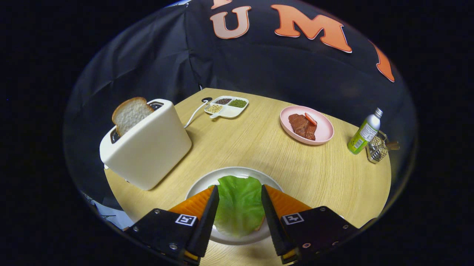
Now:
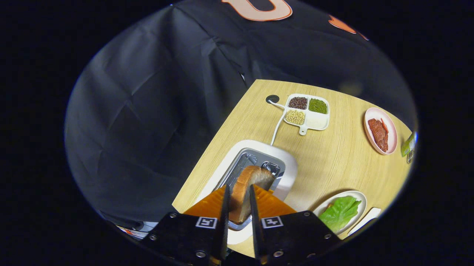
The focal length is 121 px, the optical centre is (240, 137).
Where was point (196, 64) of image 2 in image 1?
[168, 68]
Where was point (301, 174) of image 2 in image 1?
[200, 148]
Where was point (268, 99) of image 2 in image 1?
[203, 100]
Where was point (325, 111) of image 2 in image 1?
[242, 106]
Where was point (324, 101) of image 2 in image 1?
[246, 101]
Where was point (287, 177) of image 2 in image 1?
[159, 112]
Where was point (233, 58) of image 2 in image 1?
[197, 70]
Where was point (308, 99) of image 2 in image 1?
[232, 99]
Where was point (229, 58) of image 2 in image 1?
[194, 69]
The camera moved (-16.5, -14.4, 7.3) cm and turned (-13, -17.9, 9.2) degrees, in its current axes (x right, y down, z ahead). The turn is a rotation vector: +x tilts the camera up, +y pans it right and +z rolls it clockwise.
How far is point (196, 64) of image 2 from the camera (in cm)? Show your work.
Match in image 1: (168, 68)
Lens distortion: too large to triangulate
Depth ≈ 58.0 cm
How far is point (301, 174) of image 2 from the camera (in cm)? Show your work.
Match in image 1: (200, 148)
Lens distortion: too large to triangulate
Depth ≈ 27.2 cm
